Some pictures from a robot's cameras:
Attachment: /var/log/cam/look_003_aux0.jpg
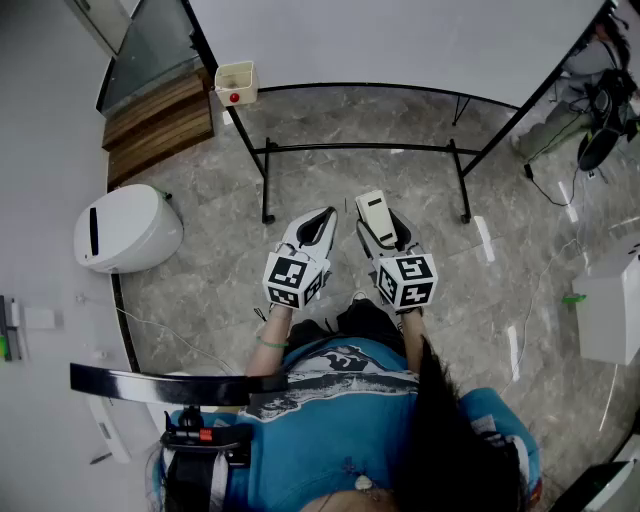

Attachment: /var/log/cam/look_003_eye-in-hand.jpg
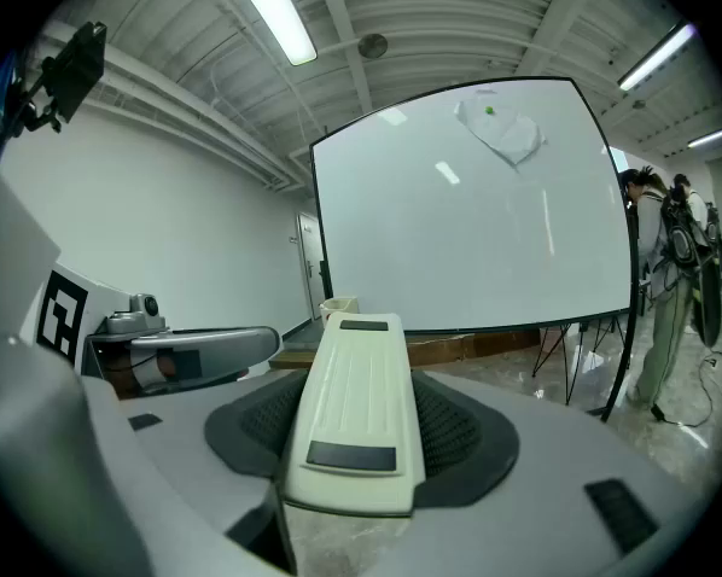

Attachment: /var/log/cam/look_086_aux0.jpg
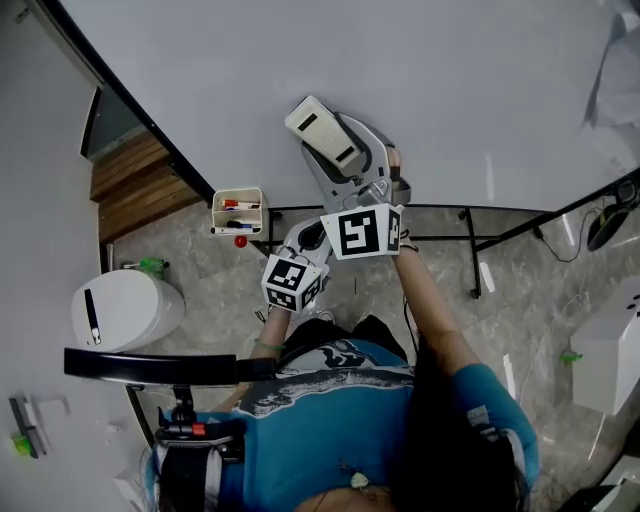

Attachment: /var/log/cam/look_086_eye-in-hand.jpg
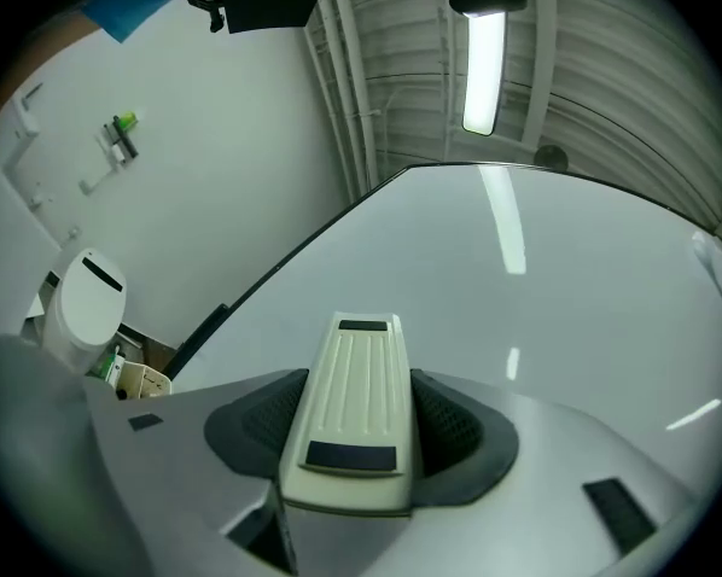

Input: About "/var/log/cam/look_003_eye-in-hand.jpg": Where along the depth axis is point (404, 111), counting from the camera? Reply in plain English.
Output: The range from the camera to point (404, 111) is 52.4 cm.
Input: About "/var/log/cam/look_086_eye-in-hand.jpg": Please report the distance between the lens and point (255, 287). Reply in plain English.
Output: The camera is separated from point (255, 287) by 29.5 cm.
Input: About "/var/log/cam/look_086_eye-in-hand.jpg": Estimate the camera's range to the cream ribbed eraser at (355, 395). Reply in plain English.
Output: The distance between the camera and the cream ribbed eraser at (355, 395) comes out to 7.8 cm.
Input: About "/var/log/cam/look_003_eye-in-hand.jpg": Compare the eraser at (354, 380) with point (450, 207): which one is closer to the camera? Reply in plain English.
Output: Of the eraser at (354, 380) and point (450, 207), the shallower in depth is the eraser at (354, 380).
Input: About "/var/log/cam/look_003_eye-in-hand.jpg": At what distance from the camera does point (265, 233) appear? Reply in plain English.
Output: Point (265, 233) has a depth from the camera of 234.1 cm.
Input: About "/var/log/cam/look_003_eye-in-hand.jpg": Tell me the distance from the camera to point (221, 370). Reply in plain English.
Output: Point (221, 370) has a depth from the camera of 10.1 cm.
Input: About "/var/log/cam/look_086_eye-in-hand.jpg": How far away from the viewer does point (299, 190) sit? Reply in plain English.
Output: Point (299, 190) lies at roughly 164.9 cm from the camera.
